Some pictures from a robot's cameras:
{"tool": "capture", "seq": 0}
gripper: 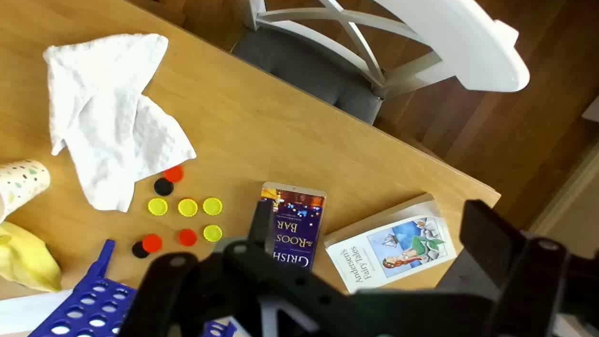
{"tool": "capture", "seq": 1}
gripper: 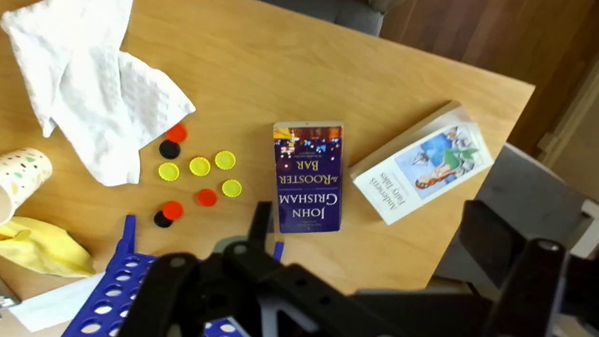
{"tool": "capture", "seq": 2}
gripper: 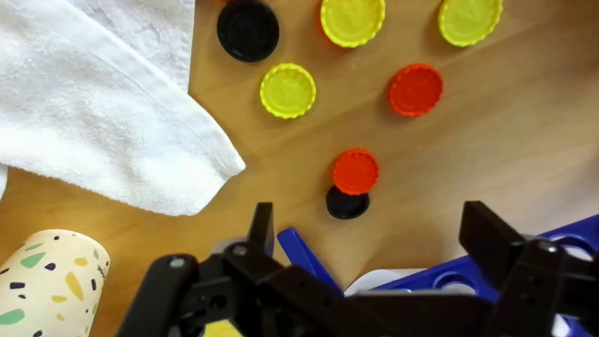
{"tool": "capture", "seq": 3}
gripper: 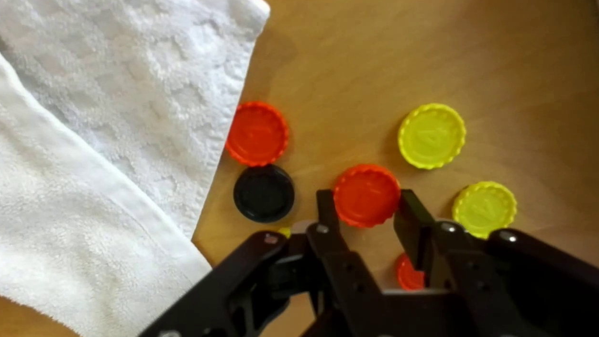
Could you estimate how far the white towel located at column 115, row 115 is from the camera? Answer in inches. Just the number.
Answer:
6.4
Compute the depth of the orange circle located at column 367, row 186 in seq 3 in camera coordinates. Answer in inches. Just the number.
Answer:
6.8
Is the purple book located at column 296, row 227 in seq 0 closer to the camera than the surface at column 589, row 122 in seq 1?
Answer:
yes
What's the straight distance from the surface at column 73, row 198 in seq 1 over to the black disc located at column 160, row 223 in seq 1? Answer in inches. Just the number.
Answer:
5.9
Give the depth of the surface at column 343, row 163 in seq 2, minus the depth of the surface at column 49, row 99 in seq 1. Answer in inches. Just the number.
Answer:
-10.4
